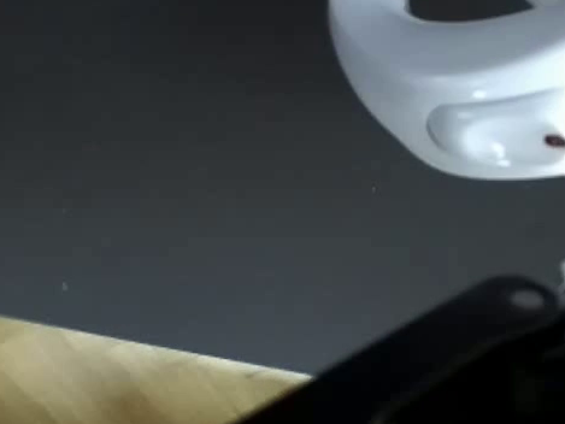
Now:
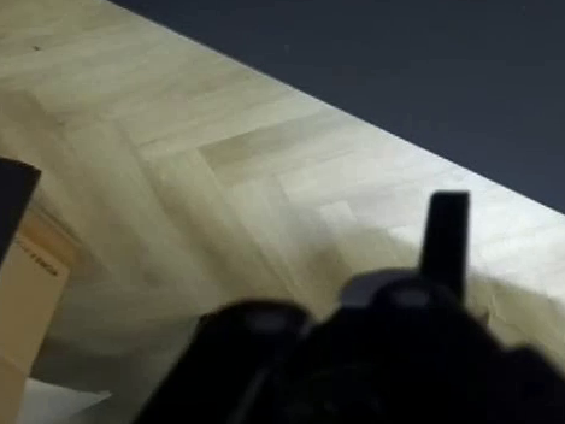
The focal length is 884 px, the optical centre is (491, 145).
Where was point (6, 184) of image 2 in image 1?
out of view
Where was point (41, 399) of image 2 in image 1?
out of view
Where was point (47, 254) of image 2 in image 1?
out of view
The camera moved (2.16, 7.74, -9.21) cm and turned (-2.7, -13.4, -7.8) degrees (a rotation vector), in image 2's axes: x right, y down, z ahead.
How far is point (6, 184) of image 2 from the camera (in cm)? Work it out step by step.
Same point in image 1: out of view, so can't triangulate
Depth ~ 67.0 cm
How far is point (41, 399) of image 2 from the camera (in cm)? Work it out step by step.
Same point in image 1: out of view, so can't triangulate
Depth ~ 150.6 cm
